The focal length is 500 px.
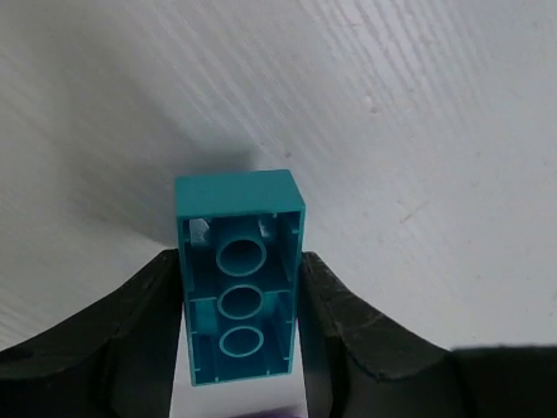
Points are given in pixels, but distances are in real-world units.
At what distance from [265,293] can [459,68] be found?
8.7 cm

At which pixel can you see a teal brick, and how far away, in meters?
(235,277), 0.134 meters

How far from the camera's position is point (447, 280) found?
0.649 feet

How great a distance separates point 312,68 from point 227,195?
43 mm

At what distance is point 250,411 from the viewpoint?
0.212 m

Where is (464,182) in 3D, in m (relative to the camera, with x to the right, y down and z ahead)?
(0.064, -0.009, 0.173)

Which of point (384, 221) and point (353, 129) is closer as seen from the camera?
point (353, 129)

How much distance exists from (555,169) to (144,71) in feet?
0.478

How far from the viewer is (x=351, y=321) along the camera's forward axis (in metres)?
0.090

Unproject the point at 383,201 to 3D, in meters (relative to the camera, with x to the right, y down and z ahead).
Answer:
(0.035, -0.003, 0.168)

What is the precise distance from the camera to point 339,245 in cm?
17.4

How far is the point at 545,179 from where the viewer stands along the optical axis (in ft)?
0.595

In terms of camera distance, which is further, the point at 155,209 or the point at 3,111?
the point at 155,209

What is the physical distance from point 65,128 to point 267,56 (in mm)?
57

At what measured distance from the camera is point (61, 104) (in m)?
0.124

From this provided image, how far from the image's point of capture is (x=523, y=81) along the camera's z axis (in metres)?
0.156

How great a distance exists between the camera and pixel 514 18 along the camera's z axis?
0.471ft

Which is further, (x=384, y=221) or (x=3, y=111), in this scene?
(x=384, y=221)
